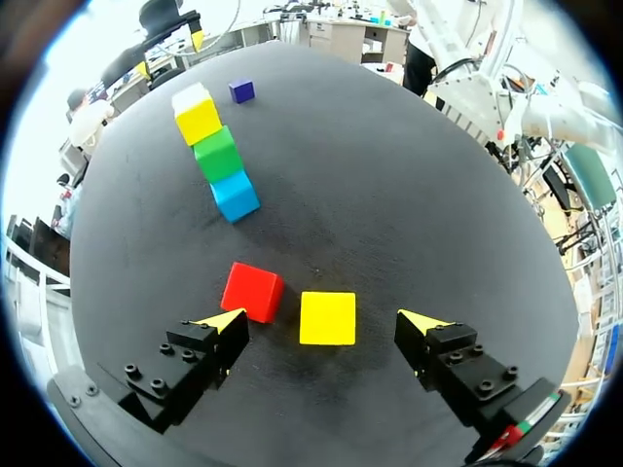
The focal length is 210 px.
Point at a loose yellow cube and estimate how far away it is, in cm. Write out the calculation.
Location: (327, 317)
Edges: (300, 317), (356, 319)
Size in pixels = √((356 − 300)² + (319 − 317)²) = 56 px
True size ≈ 3.2 cm
Distance from the camera = focal length × true size / size in pixels = 210 × 3.2 / 56 = 12.0 cm
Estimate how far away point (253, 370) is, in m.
0.119
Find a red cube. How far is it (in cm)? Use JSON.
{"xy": [251, 291], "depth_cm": 11.6}
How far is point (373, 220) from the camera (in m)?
0.170
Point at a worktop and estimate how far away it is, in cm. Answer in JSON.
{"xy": [389, 194], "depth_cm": 18.2}
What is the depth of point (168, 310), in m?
0.131
